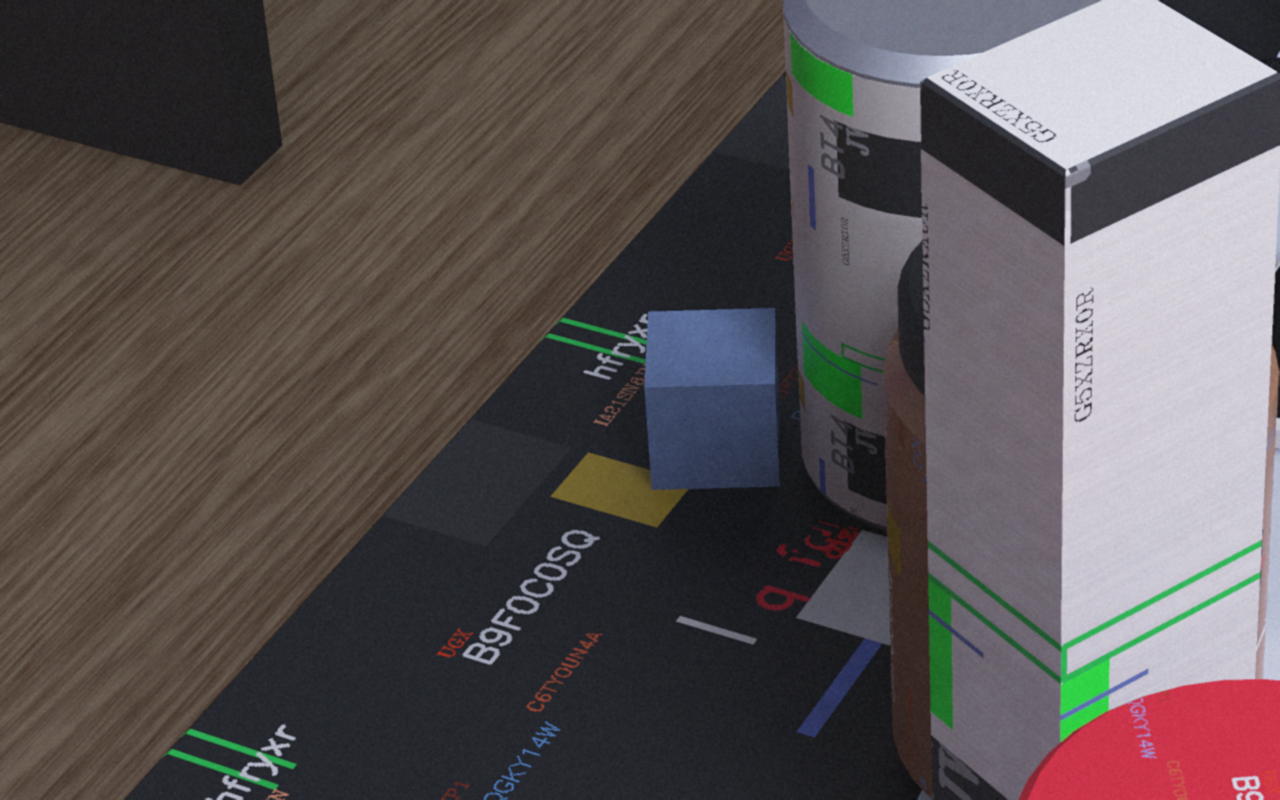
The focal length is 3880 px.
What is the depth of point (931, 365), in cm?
63.4
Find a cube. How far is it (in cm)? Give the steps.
Pixel: (712, 399)
Endpoints: (709, 310), (715, 487)
Apparent span = sqrt((715 - 709)^2 + (487 - 310)^2) = 177 px
True span: about 3.9 cm
Distance = focal length * true span / apparent span = 3880 * 3.9 / 177 = 85.5 cm
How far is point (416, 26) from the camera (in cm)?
264.4
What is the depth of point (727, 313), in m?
0.85
